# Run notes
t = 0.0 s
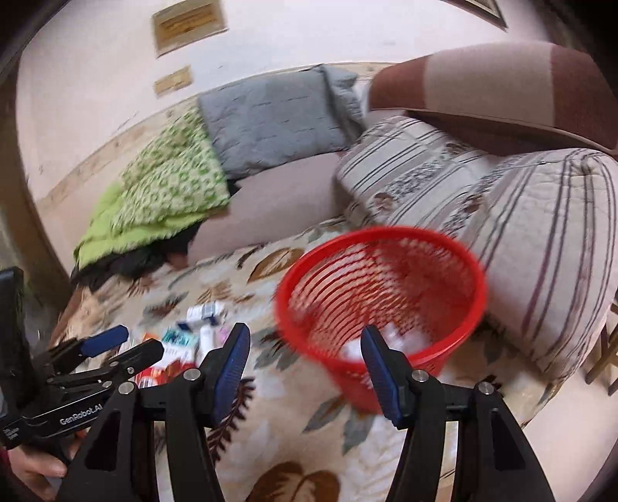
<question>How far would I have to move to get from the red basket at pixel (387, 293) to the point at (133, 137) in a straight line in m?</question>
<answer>1.114</answer>
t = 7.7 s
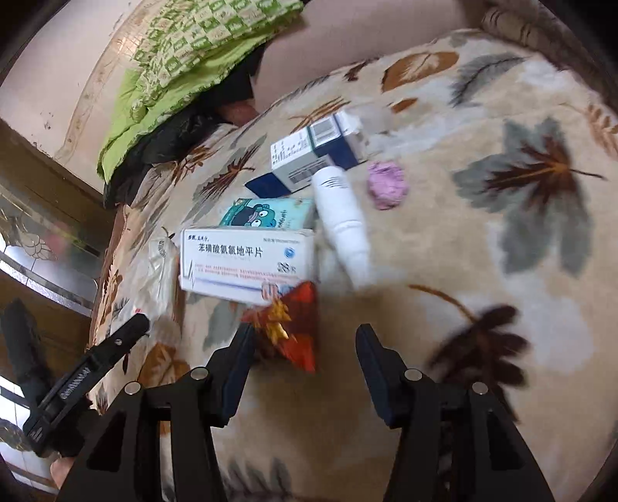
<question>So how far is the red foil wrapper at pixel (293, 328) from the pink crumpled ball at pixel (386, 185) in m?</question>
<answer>0.108</answer>
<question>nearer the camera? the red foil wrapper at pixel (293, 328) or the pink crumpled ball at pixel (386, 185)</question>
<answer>red foil wrapper</answer>
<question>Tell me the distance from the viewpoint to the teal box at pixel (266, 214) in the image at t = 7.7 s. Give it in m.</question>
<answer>0.175</answer>
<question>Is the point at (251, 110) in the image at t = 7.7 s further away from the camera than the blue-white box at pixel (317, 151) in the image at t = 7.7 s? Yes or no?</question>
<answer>Yes.</answer>
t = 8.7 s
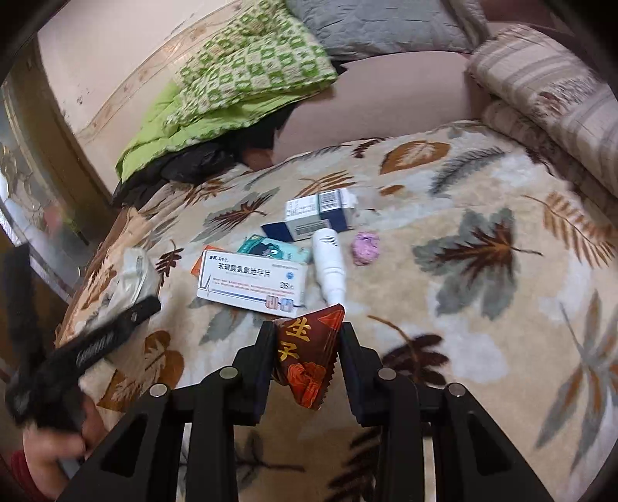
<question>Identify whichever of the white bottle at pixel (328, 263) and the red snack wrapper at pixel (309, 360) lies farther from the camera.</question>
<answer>white bottle</answer>
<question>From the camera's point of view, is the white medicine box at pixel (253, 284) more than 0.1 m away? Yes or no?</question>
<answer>Yes.</answer>
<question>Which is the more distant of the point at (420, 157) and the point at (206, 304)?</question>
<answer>point at (420, 157)</answer>
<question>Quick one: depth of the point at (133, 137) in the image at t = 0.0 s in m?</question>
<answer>0.706</answer>
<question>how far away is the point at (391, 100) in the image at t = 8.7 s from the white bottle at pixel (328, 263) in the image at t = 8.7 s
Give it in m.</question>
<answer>0.462</answer>
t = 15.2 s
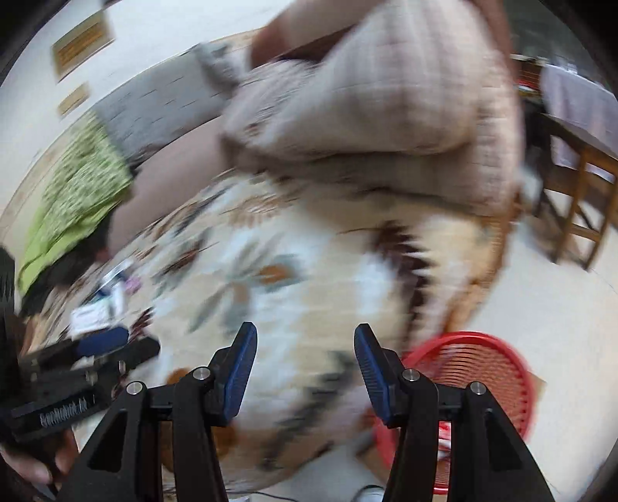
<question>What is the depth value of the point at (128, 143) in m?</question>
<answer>0.577</answer>
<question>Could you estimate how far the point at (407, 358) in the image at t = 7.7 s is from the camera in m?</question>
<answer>0.108</answer>
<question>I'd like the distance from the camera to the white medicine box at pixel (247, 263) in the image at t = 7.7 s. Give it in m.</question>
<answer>0.152</answer>
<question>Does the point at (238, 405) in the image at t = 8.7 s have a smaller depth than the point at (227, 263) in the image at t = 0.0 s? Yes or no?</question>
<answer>Yes.</answer>
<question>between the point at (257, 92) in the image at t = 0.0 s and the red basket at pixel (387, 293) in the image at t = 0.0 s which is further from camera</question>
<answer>point at (257, 92) in the image at t = 0.0 s</answer>
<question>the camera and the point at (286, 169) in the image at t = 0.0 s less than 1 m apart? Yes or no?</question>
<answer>Yes.</answer>
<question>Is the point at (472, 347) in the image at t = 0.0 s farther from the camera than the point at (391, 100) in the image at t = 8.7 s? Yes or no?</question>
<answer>No.</answer>
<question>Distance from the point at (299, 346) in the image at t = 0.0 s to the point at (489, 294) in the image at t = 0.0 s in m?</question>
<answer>0.210</answer>
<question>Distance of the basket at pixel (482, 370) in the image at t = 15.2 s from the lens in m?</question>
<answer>0.244</answer>
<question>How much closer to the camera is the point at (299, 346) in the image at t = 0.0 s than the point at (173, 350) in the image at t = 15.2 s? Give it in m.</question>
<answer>0.067</answer>
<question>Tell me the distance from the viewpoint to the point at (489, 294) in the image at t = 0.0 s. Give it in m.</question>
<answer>0.201</answer>
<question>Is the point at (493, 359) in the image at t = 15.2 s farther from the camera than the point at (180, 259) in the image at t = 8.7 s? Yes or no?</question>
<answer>No.</answer>
